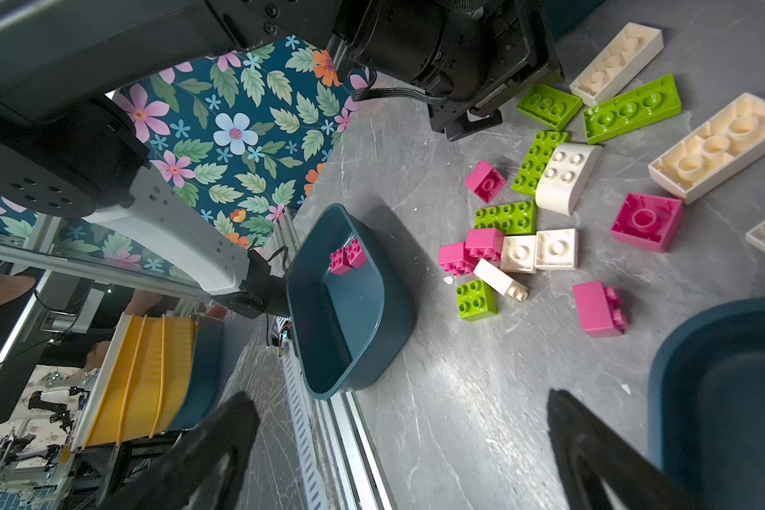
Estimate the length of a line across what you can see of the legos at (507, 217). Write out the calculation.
Physical size ≈ 6.3 cm
Opposite edges: (475, 219), (536, 217)
Size in the image = √((536 - 475)² + (219 - 217)²) = 61 px
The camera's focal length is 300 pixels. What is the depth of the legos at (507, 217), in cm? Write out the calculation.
Depth = focal length × physical size / size in the image = 300 × 6.3 / 61 = 31.0 cm
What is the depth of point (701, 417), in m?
0.172
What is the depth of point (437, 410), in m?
0.299
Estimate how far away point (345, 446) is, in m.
0.366
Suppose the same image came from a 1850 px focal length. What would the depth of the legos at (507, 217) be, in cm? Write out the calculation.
Depth = focal length × physical size / size in the image = 1850 × 6.3 / 61 = 191.1 cm
